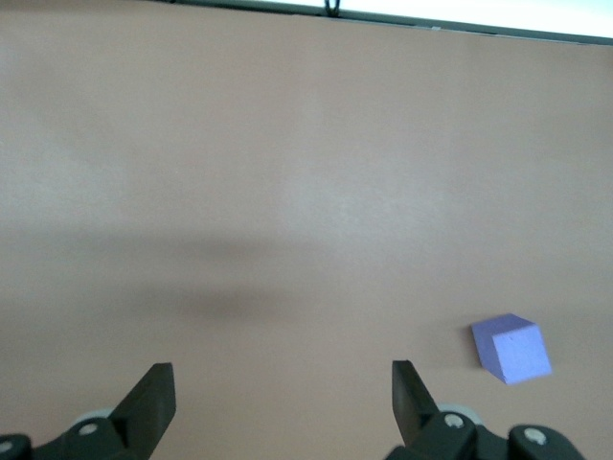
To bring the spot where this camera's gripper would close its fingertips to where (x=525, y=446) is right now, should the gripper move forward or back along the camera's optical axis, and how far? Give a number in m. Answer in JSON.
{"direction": "back", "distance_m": 0.071}

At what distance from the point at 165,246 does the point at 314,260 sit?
197mm

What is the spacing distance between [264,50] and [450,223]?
33.4 cm

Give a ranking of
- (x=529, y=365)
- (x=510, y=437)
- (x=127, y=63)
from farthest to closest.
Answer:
(x=127, y=63), (x=529, y=365), (x=510, y=437)

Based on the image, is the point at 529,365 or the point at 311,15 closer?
the point at 529,365

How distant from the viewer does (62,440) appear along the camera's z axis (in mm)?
99

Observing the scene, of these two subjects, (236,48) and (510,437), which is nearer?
(510,437)

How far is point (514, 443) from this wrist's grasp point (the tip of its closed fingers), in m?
0.09

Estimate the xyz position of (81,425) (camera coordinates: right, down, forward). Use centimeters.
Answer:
(-6.3, 5.4, 10.2)

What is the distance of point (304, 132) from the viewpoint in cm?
48.4

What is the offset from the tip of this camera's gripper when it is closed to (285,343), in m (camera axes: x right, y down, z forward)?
(-0.020, 0.089, 0.330)

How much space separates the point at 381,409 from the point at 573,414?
10.39 inches

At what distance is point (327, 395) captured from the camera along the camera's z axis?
49.7 cm

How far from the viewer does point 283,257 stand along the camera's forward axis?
48.9 cm

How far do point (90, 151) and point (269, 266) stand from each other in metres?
0.28

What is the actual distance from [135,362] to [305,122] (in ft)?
1.28

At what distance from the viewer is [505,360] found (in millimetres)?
438

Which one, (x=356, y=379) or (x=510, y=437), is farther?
(x=356, y=379)

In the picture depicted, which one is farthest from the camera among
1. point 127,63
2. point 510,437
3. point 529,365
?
point 127,63

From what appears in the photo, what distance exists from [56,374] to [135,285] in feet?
0.53

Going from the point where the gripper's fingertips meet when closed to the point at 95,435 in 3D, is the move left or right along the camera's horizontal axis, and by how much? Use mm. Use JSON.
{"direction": "left", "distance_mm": 47}

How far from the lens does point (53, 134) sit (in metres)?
0.48

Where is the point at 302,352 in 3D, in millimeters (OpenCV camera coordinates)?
(-9, 161, 494)

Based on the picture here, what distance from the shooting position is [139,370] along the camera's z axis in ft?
1.61

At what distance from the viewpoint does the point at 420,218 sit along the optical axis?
491mm

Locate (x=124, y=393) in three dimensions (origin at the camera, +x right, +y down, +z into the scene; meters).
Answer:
(-0.247, 0.217, 0.493)

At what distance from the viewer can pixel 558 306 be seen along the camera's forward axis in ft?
1.63
